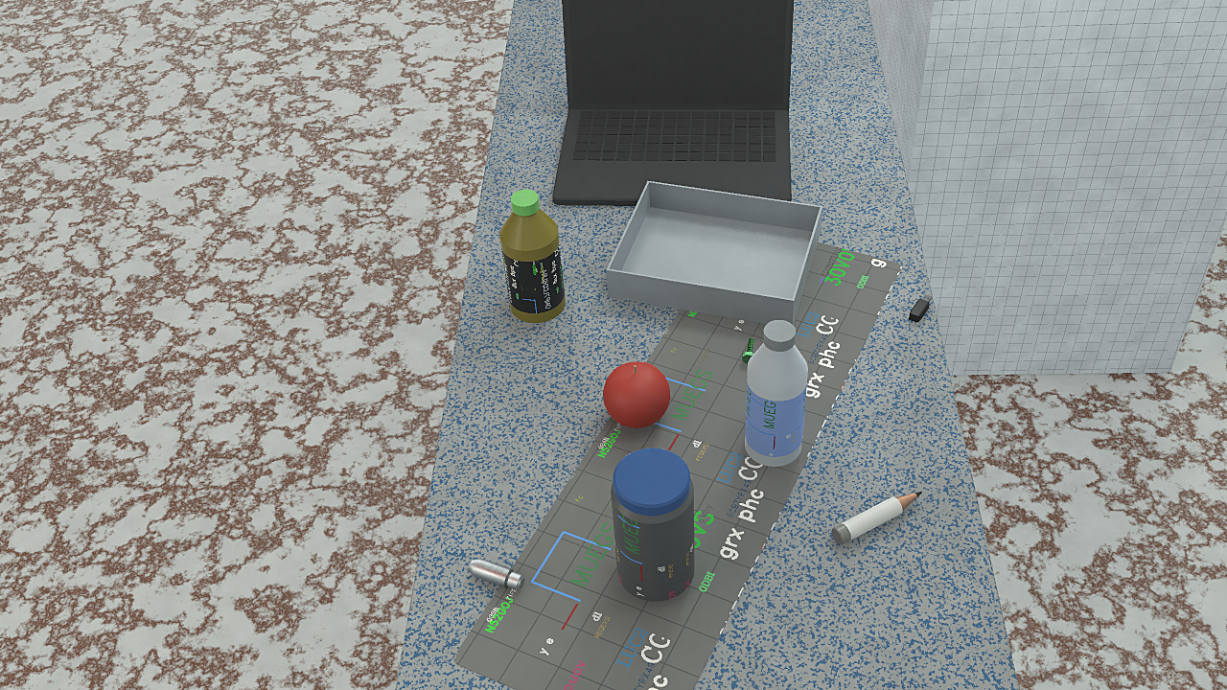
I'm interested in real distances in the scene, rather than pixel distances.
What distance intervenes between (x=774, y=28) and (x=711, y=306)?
1.432 ft

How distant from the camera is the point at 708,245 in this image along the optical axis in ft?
5.030

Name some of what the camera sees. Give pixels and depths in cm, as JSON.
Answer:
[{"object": "jar", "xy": [654, 523], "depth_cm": 108.9}, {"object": "bottle", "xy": [532, 261], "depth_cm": 139.2}]

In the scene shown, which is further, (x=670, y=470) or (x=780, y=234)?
(x=780, y=234)

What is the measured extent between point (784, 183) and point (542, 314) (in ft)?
1.227

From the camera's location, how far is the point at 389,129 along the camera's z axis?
10.370 feet

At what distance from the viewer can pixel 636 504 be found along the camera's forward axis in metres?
1.081

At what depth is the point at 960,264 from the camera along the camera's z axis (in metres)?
2.262

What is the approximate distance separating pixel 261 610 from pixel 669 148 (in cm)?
109.3

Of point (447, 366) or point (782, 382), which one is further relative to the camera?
point (447, 366)

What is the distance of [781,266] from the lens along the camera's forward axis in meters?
1.499

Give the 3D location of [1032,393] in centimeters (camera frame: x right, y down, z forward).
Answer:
(80.0, 9.2, 242.0)

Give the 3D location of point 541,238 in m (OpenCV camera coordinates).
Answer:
(-0.079, -0.116, 1.382)

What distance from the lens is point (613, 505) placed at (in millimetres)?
1112

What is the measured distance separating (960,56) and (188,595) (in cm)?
155.9

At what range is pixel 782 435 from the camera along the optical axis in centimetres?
125.3

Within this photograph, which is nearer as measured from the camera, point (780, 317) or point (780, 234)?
point (780, 317)

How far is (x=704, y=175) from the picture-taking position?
5.315 feet
